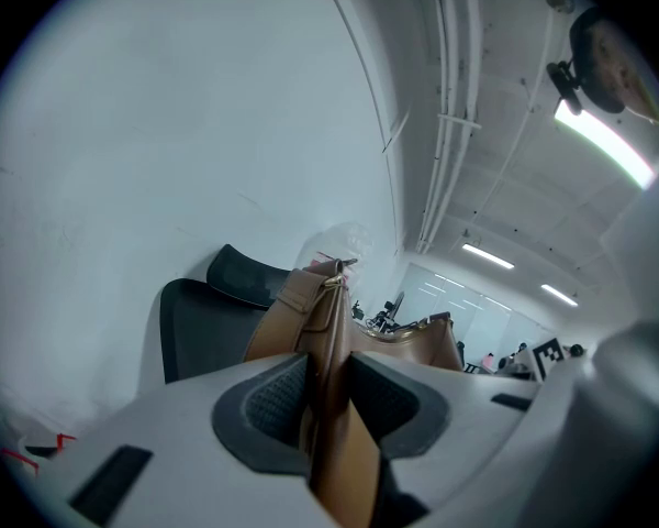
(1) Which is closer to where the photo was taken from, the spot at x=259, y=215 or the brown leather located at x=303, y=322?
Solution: the brown leather located at x=303, y=322
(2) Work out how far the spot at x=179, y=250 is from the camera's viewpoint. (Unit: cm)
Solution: about 35.6 centimetres
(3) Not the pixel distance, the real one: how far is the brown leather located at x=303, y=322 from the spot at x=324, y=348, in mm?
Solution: about 22 millimetres
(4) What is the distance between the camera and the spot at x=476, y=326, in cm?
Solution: about 331.7 centimetres
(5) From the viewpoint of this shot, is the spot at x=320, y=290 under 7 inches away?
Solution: yes
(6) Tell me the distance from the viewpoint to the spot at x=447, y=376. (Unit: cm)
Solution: about 6.1 centimetres
